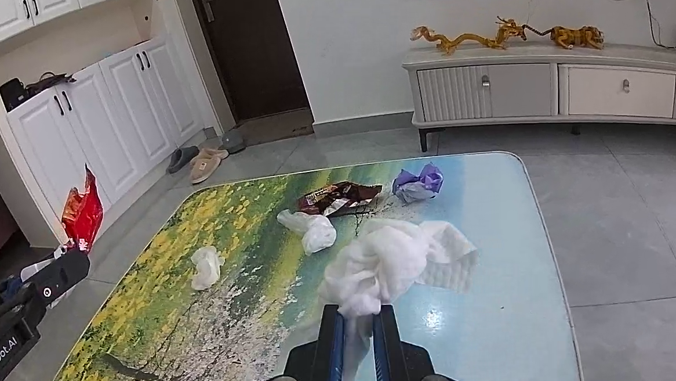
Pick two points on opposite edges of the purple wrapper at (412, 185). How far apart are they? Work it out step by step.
Actual span: about 6.6 cm
Endpoints: (391, 190), (443, 178)
Span in pixels = sqrt((443 - 391)^2 + (190 - 178)^2) = 53 px
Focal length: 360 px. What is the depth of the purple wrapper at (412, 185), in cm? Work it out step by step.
Distance from the camera = focal length * actual span / span in pixels = 360 * 6.6 / 53 = 44.8 cm
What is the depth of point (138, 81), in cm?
194.5
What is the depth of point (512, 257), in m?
0.33
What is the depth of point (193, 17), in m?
2.19
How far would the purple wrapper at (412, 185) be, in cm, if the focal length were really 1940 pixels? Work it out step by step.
Distance from the camera = focal length * actual span / span in pixels = 1940 * 6.6 / 53 = 241.6 cm
